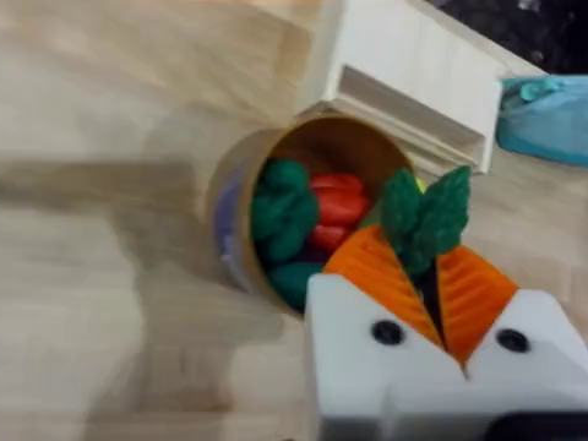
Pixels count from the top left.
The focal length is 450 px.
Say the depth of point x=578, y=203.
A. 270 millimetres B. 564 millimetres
B. 564 millimetres
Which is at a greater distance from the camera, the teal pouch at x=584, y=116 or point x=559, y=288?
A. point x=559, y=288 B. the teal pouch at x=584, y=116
A. point x=559, y=288
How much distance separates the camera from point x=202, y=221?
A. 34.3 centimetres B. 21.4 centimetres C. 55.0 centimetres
A. 34.3 centimetres
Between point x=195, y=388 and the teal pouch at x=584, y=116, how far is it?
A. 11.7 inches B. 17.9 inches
B. 17.9 inches
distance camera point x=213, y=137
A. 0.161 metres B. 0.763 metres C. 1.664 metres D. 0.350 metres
D. 0.350 metres
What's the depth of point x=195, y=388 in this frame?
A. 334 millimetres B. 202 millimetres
A. 334 millimetres
